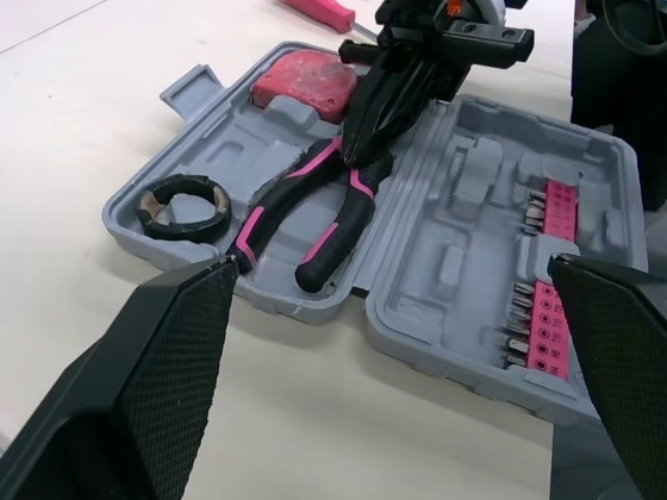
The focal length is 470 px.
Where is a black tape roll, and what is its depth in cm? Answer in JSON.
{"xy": [157, 195], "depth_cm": 23.3}
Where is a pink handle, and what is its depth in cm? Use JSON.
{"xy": [310, 1], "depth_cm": 41.4}
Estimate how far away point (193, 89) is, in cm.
27.7
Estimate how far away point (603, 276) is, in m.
0.083
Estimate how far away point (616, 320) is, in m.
0.077
